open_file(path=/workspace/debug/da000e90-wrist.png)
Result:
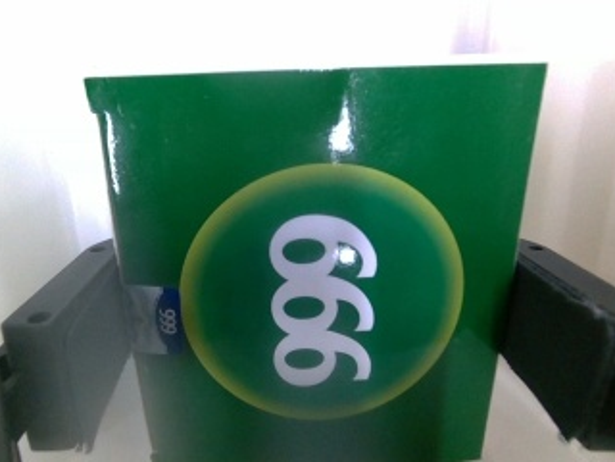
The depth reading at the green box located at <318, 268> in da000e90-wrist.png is 73 millimeters.
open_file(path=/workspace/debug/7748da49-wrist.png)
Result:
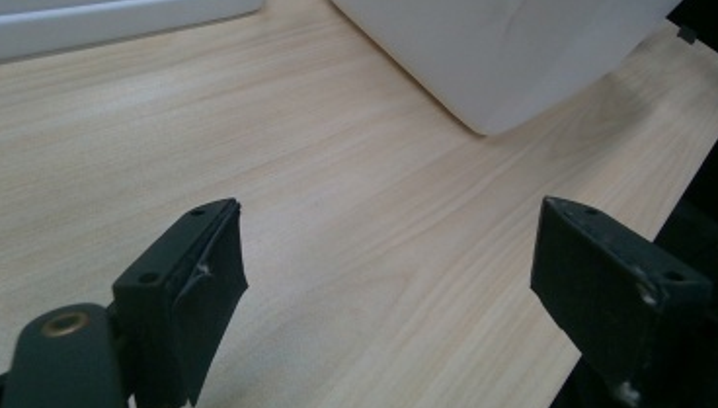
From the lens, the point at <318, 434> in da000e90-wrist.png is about 83 millimeters away.
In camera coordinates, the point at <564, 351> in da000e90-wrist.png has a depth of 73 millimeters.
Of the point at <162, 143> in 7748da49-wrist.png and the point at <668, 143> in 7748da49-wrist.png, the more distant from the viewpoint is the point at <668, 143> in 7748da49-wrist.png.
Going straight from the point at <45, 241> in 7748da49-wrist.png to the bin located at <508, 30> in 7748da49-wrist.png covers 222 millimeters.
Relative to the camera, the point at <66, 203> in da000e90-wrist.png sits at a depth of 154 millimeters.
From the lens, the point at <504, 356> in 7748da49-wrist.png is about 173 millimeters away.
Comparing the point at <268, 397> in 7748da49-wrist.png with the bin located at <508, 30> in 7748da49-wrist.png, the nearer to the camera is the point at <268, 397> in 7748da49-wrist.png.
